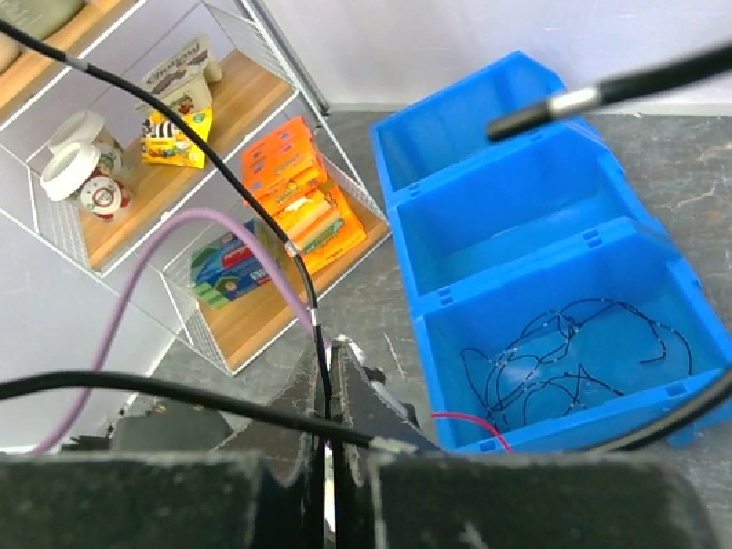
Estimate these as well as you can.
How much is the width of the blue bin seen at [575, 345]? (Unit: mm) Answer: 159 millimetres
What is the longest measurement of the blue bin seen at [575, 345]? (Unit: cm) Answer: 24.4 centimetres
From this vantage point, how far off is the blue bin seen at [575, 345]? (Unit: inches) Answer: 20.7 inches
